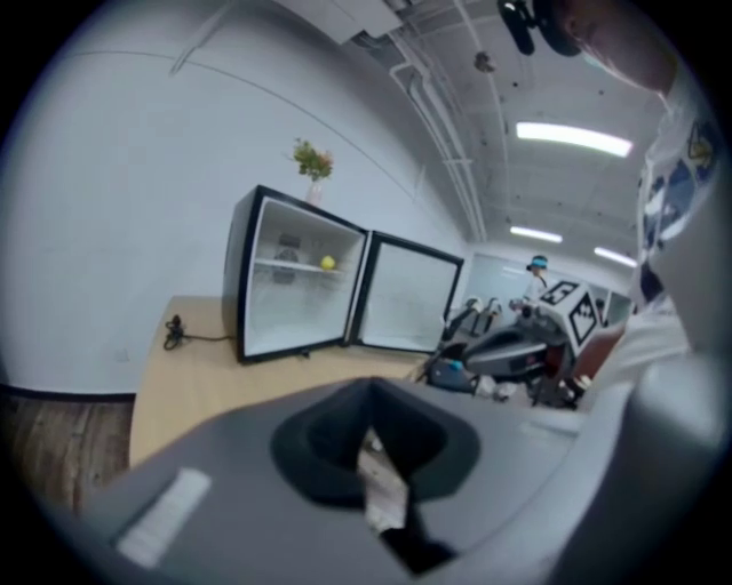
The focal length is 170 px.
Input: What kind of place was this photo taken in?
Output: It looks like an indoor lab or workshop with white walls and long ceiling lights.
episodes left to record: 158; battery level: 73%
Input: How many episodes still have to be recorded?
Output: There are 158 episodes left to record.
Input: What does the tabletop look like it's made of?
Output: The tabletop looks like it's made of light-coloured wood.
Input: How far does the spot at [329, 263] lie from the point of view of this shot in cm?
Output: 56.8 cm
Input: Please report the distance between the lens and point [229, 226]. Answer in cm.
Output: 79.5 cm
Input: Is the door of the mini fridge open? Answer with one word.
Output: Yes
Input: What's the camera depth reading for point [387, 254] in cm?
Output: 62.1 cm
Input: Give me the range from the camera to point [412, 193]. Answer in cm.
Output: 200.2 cm
